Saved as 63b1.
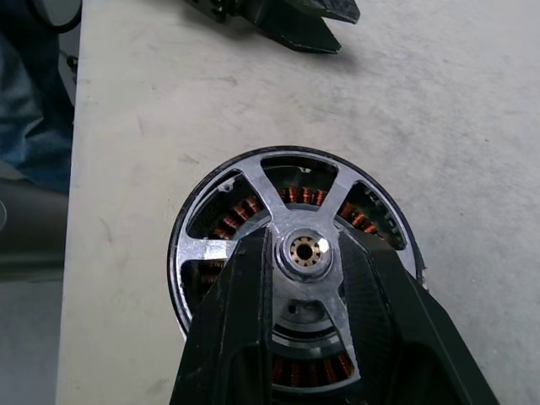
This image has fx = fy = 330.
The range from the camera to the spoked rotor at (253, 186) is 12.4 cm.
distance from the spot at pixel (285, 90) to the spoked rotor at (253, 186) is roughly 9.3 cm
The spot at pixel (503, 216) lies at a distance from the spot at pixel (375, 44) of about 13.5 cm.
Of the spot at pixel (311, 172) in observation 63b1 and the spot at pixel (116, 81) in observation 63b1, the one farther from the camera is the spot at pixel (116, 81) in observation 63b1.
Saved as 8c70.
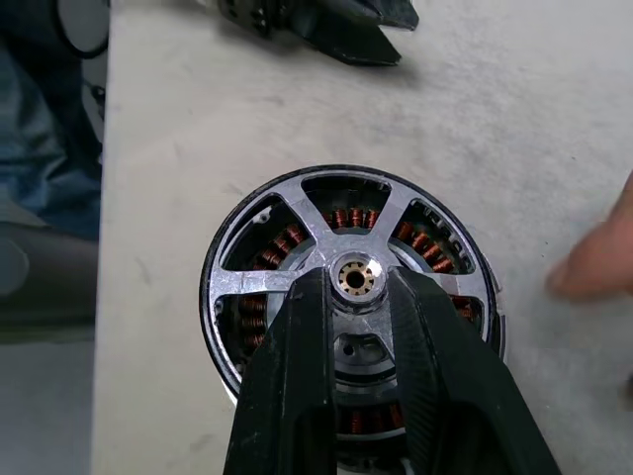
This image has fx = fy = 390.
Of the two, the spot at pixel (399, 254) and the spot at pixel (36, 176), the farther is the spot at pixel (36, 176).
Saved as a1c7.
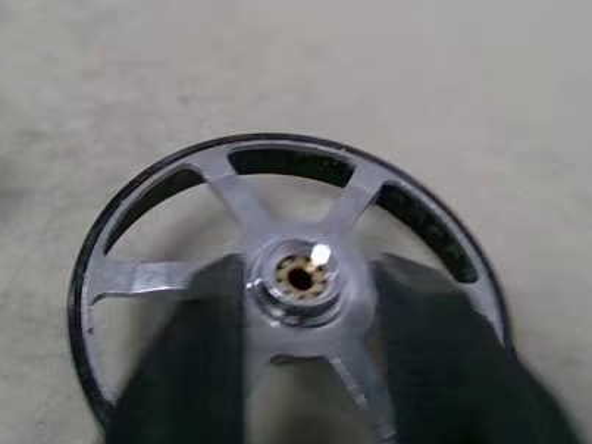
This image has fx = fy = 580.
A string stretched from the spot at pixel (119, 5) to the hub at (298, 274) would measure 13.6 cm.
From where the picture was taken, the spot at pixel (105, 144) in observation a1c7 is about 15.5 cm away.
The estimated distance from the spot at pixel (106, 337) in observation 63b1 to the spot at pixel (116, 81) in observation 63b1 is 13.8 cm.
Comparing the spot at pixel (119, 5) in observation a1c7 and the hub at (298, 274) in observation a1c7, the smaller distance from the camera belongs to the hub at (298, 274) in observation a1c7.
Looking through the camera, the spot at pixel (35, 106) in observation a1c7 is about 16.1 cm away.
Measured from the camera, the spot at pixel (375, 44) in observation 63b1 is 22.2 cm away.
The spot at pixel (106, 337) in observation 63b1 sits 12.7 cm from the camera.
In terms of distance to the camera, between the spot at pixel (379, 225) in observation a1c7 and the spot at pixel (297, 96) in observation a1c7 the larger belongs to the spot at pixel (297, 96) in observation a1c7.
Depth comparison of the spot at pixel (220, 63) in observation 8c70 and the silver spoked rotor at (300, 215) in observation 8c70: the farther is the spot at pixel (220, 63) in observation 8c70.
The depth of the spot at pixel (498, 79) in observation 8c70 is 22.0 cm.
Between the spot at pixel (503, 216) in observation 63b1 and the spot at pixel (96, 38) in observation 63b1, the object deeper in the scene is the spot at pixel (96, 38) in observation 63b1.
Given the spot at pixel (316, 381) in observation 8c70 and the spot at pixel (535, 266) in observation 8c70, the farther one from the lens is the spot at pixel (535, 266) in observation 8c70.
